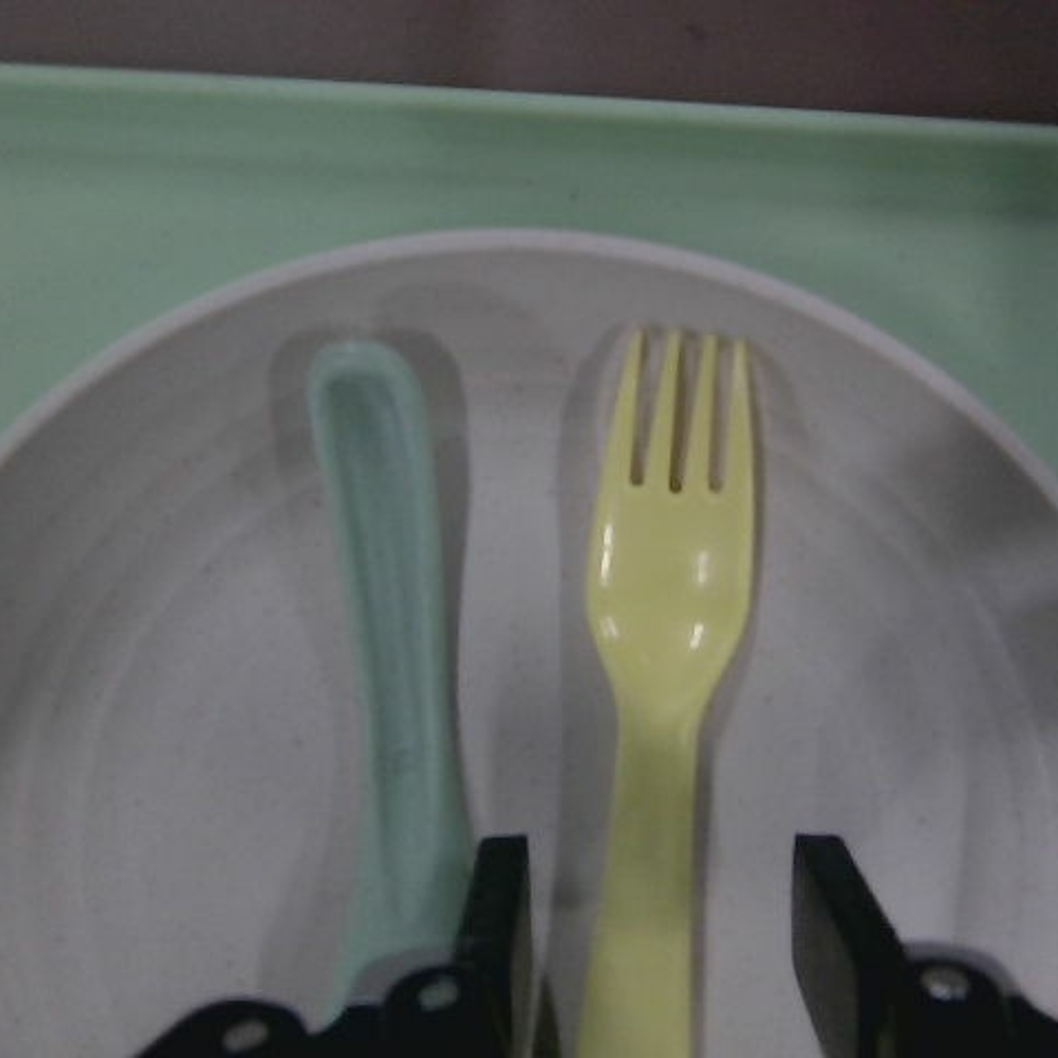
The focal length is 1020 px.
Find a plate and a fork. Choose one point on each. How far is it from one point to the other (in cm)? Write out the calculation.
Plate: pixel (117, 772), depth ≈ 16.4 cm
Fork: pixel (675, 527), depth ≈ 15.6 cm
Difference in the image plane ≈ 9.7 cm
Depth difference = 16.4 − 15.6 = 0.8 cm
Straight-line distance = √(difference in the image plane² + depth difference²) = √(9.7² + 0.8²) = 9.7 cm
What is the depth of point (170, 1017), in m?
0.167
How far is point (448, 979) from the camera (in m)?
0.113
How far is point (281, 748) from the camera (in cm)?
16.4
